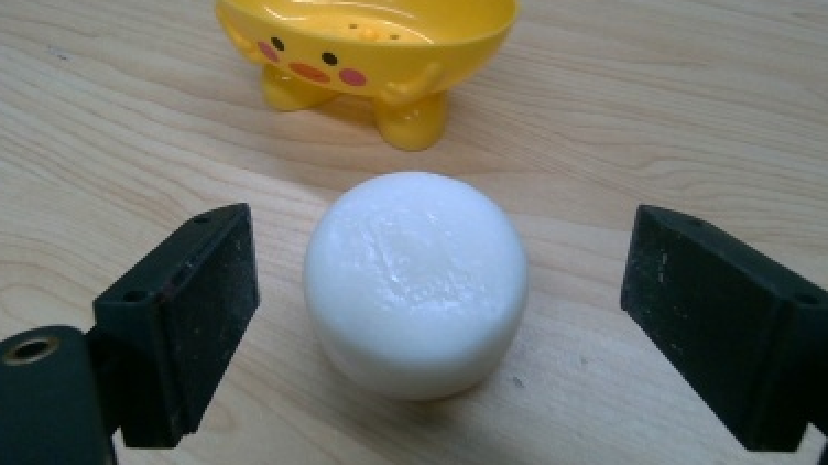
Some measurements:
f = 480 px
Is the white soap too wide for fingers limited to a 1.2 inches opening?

Yes

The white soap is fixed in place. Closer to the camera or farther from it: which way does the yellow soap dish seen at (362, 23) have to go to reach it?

Closer

